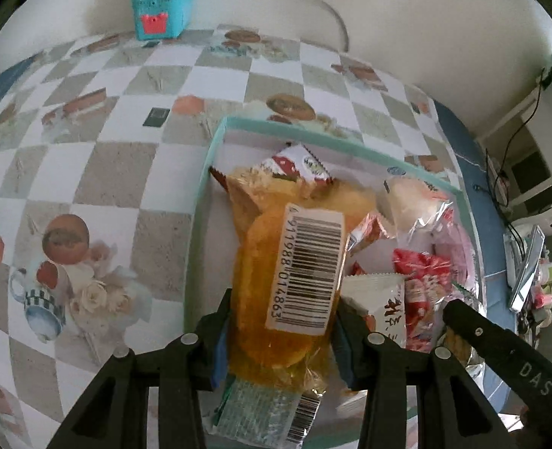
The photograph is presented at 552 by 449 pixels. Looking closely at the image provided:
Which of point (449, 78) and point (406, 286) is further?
point (449, 78)

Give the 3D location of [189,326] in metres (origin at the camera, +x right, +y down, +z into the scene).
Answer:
(-0.053, 0.061, 0.125)

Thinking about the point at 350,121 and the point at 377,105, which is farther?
the point at 377,105

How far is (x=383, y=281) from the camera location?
146 mm

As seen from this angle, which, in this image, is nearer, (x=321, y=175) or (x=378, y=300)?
(x=378, y=300)

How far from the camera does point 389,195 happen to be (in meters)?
0.176

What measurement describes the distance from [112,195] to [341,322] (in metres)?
0.176

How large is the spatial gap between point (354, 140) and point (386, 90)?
0.183 meters

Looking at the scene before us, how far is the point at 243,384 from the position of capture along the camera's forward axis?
99mm

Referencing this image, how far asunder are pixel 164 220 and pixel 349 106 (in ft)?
0.813

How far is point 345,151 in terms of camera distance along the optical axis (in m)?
0.196

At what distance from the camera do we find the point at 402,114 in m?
0.296

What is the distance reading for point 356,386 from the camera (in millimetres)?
60

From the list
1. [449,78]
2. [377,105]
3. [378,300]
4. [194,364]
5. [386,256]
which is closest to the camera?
[194,364]

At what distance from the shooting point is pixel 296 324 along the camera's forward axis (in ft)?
0.277

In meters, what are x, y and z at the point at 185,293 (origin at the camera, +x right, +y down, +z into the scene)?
(-0.054, 0.040, 0.127)

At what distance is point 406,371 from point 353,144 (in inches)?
7.01

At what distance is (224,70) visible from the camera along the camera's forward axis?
0.734 feet

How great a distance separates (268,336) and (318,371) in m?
0.033

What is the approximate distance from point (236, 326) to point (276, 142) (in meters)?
0.148

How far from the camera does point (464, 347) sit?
0.313ft

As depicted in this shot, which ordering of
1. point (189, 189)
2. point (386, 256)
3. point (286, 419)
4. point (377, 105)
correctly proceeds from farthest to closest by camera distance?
point (377, 105), point (386, 256), point (189, 189), point (286, 419)

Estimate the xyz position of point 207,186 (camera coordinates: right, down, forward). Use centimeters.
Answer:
(-5.1, -2.9, 16.7)
